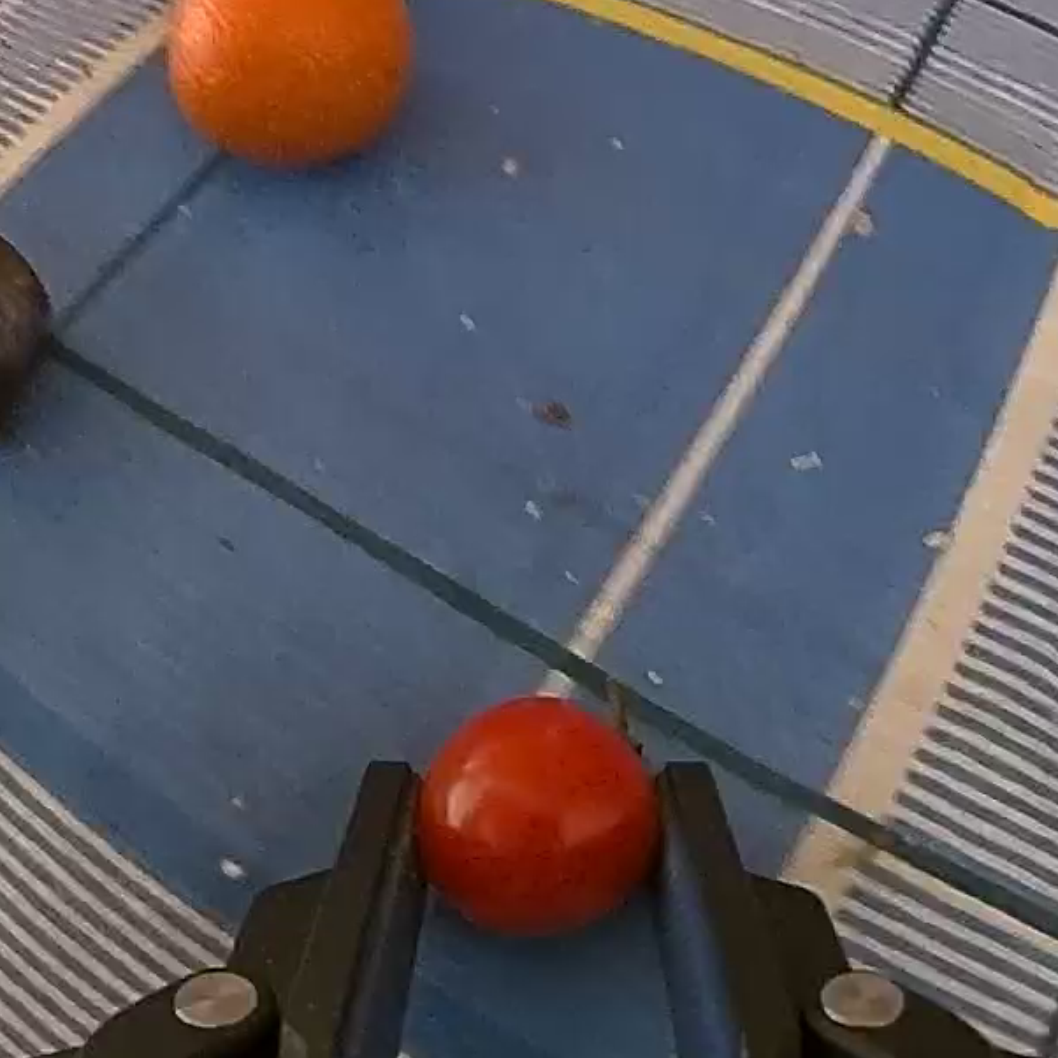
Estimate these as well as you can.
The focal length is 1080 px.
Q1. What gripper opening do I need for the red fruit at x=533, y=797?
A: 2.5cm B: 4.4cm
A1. A

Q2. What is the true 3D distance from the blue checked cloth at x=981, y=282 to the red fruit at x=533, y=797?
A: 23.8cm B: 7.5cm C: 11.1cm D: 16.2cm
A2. C

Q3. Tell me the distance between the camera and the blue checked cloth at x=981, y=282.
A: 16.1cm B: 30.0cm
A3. A

